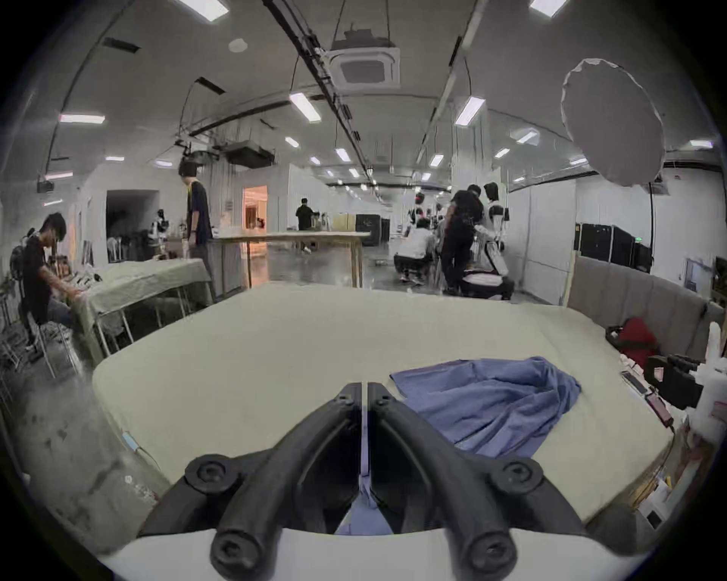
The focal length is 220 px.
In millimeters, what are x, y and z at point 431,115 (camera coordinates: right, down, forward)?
(2135, -5577, 5139)

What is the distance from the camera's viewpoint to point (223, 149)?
15.381ft

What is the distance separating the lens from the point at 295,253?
6330mm

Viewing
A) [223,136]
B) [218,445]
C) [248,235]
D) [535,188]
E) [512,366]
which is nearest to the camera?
[218,445]

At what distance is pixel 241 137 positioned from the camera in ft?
16.945

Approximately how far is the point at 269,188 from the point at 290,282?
6.684 meters

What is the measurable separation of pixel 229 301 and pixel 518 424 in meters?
1.178

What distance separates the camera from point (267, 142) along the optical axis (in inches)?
229.20

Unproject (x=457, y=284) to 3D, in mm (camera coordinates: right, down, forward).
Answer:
(1217, -90, 2643)

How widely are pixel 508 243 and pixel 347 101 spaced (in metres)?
5.941

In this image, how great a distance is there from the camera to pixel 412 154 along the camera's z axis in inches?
263.28

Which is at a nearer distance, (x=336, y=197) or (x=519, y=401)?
(x=519, y=401)

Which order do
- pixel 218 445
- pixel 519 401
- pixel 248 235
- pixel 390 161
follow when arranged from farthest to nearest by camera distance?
pixel 390 161 > pixel 248 235 > pixel 519 401 > pixel 218 445

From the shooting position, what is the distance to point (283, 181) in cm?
619.0

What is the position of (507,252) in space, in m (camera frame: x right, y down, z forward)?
(2.668, -0.721, 3.404)

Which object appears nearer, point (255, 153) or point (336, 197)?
point (255, 153)

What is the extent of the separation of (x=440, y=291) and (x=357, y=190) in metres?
6.063

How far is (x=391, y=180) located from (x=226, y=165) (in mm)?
6036

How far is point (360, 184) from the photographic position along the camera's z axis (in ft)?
24.097

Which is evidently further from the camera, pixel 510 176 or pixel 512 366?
pixel 510 176

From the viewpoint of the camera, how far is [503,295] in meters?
2.317

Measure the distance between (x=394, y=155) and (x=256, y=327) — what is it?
8125 millimetres

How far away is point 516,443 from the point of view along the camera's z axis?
249 mm
